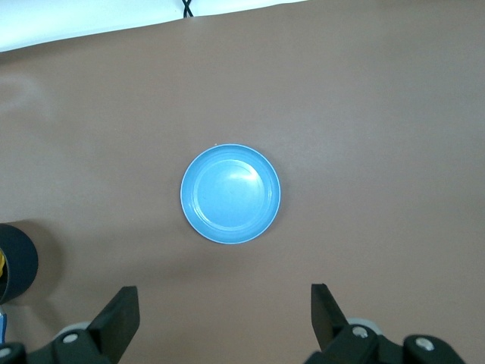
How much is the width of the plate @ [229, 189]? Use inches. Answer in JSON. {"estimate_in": 7.8}
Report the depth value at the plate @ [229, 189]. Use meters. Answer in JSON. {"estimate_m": 0.598}
